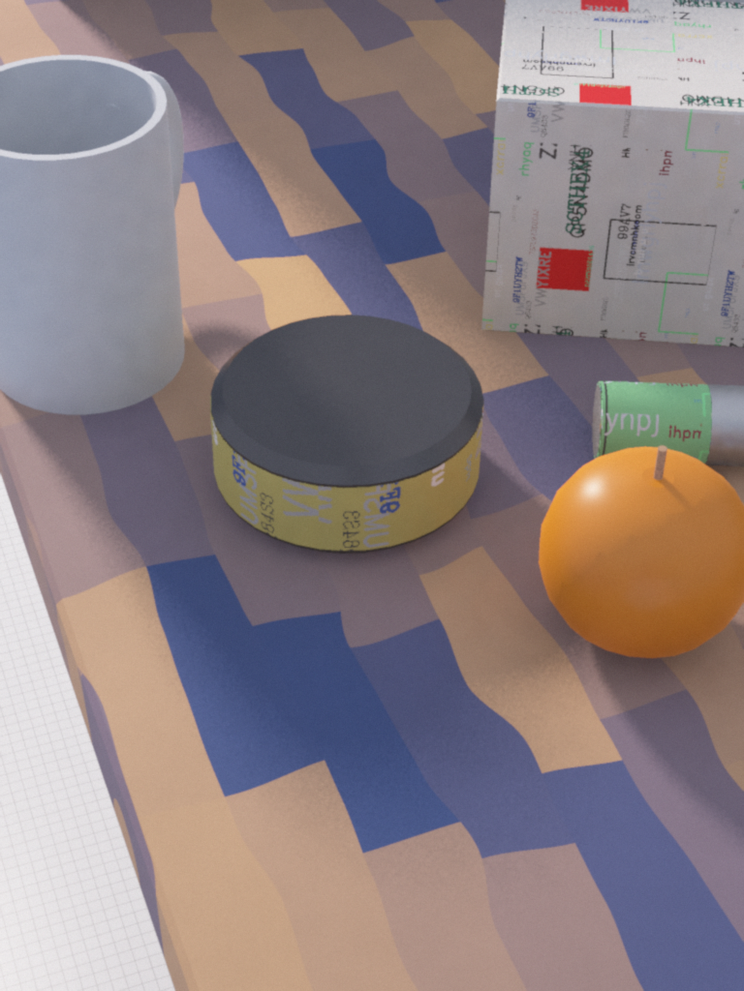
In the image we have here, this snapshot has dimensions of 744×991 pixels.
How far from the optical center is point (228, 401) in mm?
529

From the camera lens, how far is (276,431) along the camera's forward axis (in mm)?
518

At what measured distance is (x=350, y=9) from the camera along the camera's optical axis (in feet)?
2.668

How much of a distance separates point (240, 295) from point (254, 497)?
0.134 m

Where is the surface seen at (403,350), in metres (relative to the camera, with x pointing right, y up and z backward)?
(0.010, 0.046, -0.550)

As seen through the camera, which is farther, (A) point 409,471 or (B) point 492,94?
(B) point 492,94

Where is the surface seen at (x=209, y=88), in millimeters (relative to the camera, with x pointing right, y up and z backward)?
(-71, 177, -753)

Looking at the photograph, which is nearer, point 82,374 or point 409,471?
point 409,471

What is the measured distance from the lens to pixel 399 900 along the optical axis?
43.3cm

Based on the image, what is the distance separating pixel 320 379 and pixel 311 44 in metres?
0.300

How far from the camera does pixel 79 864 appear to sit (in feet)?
4.832

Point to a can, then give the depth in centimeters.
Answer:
(346,434), 51.8 centimeters

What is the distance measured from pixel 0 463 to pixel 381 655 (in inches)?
6.64

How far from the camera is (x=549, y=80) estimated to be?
1.863 feet

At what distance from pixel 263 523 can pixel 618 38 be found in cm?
21.3

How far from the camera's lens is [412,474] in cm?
51.0

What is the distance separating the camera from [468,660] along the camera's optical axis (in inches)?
19.54

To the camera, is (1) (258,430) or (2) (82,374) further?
(2) (82,374)
